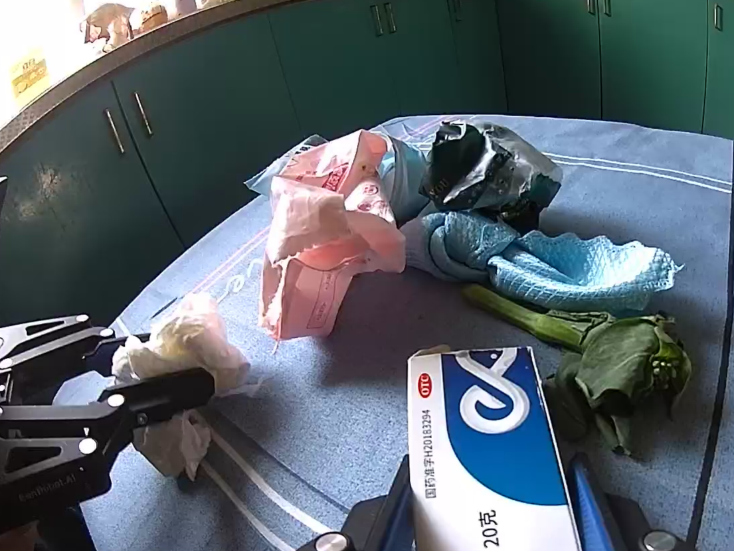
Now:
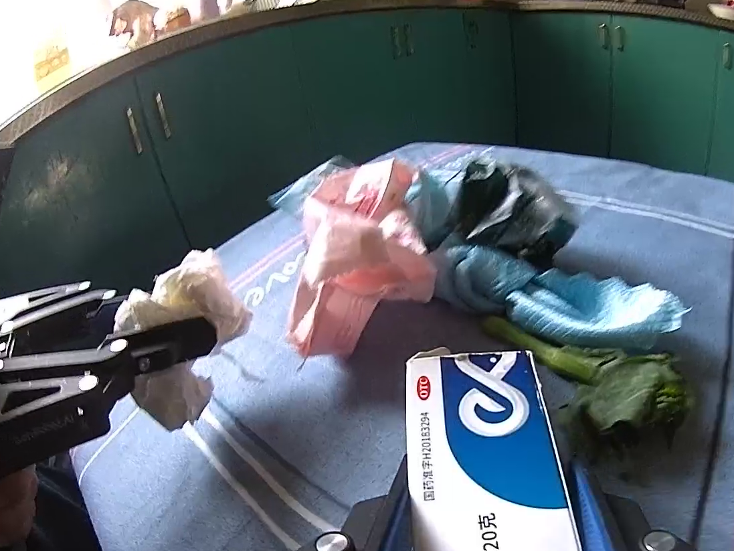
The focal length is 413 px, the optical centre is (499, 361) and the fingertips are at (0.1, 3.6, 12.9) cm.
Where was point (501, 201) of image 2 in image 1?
[476, 163]
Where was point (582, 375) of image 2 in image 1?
[569, 341]
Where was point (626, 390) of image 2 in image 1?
[616, 355]
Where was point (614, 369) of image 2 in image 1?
[603, 333]
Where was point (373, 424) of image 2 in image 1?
[350, 406]
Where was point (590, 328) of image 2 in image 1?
[575, 289]
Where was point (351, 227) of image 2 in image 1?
[310, 200]
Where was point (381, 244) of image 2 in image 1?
[341, 215]
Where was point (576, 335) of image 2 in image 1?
[561, 298]
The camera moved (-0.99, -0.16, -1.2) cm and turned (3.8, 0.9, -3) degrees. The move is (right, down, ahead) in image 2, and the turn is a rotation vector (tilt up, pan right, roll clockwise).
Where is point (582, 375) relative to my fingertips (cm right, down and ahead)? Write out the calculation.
Same point in image 1: (569, 341)
Lens distortion: small
Without the rotation = (569, 341) rotated by (-3.8, -0.9, 3) degrees = (563, 372)
Disparity in x = 563 − 582 = -19 px
Pixels from centre = 563 − 499 = 64 px
Depth = (focal length × move right − pixels from centre × move ahead) ÷ disparity = (413 × (-0.99) − 64 × (-1.2)) ÷ (-19) = (-408.87 − (-76.8)) ÷ (-19) = -332.07 ÷ (-19) = 17.5 cm
Right of the camera = (x − centre x) × depth ÷ focal length = (582 − 499) × 17.5 ÷ 413 = 3.5 cm
Down from the camera = (y − centre y) × depth ÷ focal length = (375 − 361) × 17.5 ÷ 413 = 0.6 cm
Offset = (right, down, depth) − fingertips = (3.5, 0.6, 17.5) − (0.1, 3.6, 12.9) = (3.4, -3.0, 4.6) cm
Between the fingers? no
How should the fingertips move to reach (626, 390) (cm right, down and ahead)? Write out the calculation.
Same point in image 1: (616, 355)
Lens distortion: too large to triangulate
Estimated depth ≈ 14.6 cm
Right of the camera = (x − centre x) × depth ÷ focal length = (626 − 499) × 14.6 ÷ 413 = 4.5 cm
Down from the camera = (y − centre y) × depth ÷ focal length = (390 − 361) × 14.6 ÷ 413 = 1.0 cm
Offset = (right, down, depth) − fingertips = (4.5, 1.0, 14.6) − (0.1, 3.6, 12.9) = (4.4, -2.6, 1.7) cm
Between the fingers? no
